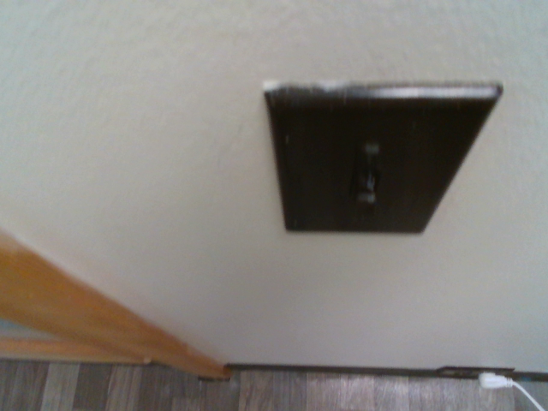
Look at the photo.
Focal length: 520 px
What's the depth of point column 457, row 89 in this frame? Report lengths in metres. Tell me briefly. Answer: Around 0.144 meters.
